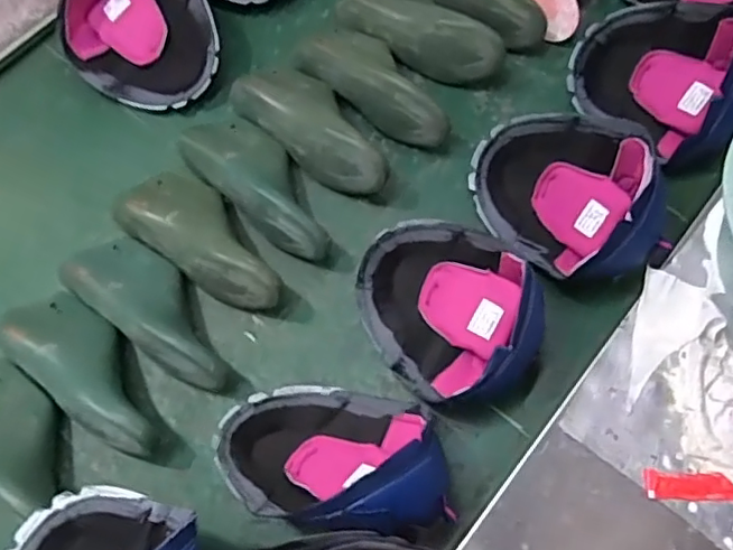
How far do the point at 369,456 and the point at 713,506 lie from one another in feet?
1.048

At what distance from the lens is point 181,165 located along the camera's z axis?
2.670 feet

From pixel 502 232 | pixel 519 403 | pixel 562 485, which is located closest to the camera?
pixel 562 485

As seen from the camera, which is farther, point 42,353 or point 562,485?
point 42,353

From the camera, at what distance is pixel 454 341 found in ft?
2.172

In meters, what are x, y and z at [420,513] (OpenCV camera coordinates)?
(0.047, 0.207, 0.559)

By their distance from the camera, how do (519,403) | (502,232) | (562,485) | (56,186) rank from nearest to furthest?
1. (562,485)
2. (519,403)
3. (502,232)
4. (56,186)

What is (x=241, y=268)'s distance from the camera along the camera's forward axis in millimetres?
670

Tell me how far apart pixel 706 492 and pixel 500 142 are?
41.4 cm

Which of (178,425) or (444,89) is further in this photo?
(444,89)

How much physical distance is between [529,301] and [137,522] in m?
0.399

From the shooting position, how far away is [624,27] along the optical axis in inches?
30.32

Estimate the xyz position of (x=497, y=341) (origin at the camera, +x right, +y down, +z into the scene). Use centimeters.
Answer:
(13.0, 6.6, 64.3)

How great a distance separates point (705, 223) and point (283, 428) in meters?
0.501

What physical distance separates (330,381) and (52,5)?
0.605m

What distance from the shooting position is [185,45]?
2.671 feet

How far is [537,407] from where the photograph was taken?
0.651 metres

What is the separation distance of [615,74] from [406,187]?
0.294 m

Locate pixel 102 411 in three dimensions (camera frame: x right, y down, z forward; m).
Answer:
(-0.244, 0.127, 0.623)

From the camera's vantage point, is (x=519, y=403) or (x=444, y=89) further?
(x=444, y=89)

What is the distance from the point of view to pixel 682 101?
2.463 feet

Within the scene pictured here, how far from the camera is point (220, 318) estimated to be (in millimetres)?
732

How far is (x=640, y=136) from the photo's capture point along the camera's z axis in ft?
2.148
